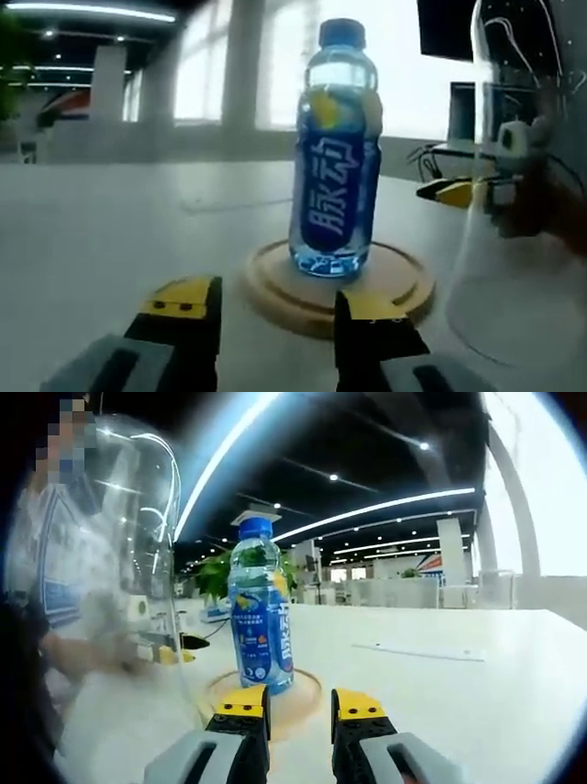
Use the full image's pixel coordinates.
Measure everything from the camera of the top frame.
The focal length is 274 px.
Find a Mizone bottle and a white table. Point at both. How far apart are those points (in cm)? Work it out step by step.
Mizone bottle: pixel (335, 157), depth ≈ 19.3 cm
White table: pixel (56, 241), depth ≈ 24.2 cm
Gap across the image ≈ 33.5 cm
Depth gap = 24.2 - 19.3 = 4.9 cm
Distance = √(gap across the image² + depth gap²) = √(33.5² + 4.9²) = 33.9 cm
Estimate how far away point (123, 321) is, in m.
0.145
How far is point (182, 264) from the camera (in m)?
0.253
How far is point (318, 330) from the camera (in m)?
0.156
